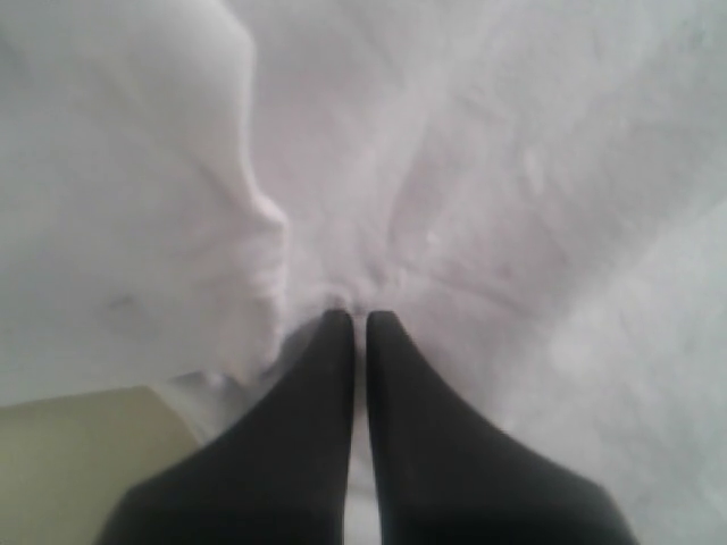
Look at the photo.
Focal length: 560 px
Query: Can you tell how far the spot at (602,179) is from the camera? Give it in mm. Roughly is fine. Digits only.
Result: 132
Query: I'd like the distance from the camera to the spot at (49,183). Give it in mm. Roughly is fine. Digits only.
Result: 111
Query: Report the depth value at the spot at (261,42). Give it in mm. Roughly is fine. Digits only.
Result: 113
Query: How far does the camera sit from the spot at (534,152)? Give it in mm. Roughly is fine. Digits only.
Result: 128
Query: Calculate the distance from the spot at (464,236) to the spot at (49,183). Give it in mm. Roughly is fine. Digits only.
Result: 88
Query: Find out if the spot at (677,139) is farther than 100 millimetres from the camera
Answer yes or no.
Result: yes
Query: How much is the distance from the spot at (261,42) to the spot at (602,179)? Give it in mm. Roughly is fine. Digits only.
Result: 83
